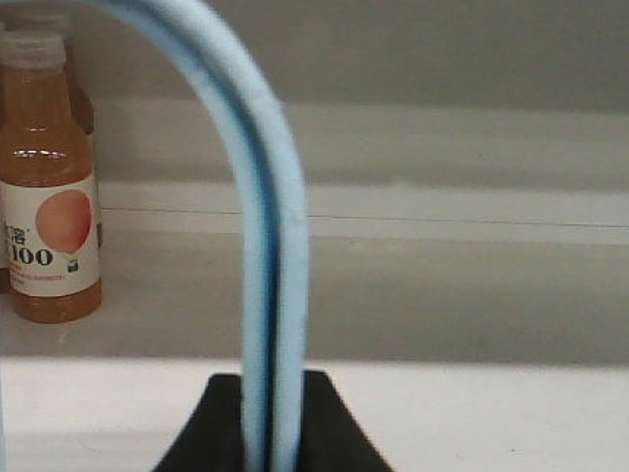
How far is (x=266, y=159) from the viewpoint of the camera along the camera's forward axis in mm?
95

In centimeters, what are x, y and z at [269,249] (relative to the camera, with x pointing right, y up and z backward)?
(-0.6, -0.2, -9.9)

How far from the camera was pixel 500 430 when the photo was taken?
430mm

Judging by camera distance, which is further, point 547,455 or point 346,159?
point 346,159

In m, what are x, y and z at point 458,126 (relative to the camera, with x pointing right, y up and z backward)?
(0.126, 0.096, -0.646)

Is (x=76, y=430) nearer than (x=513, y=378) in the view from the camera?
Yes

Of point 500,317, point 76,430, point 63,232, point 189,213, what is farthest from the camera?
point 189,213

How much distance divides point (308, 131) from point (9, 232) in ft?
0.921

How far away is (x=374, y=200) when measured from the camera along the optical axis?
26.52 inches

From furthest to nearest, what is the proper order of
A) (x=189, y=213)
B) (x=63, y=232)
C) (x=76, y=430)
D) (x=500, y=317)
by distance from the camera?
(x=189, y=213) > (x=500, y=317) > (x=63, y=232) > (x=76, y=430)

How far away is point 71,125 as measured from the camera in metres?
0.459

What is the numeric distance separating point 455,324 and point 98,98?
0.327 metres

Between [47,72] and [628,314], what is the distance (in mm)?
450

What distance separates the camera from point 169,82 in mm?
561

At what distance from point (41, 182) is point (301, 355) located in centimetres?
39.4

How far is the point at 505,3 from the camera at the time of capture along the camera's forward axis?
0.568 m

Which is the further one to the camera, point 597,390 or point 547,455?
point 597,390

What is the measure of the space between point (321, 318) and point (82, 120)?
21.7 centimetres

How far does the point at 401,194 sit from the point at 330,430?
0.583 meters

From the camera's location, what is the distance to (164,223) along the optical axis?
621 mm

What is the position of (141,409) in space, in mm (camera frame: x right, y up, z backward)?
(-102, -103, -424)

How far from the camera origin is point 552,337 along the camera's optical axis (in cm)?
52.8

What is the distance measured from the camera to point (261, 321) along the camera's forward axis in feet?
0.329
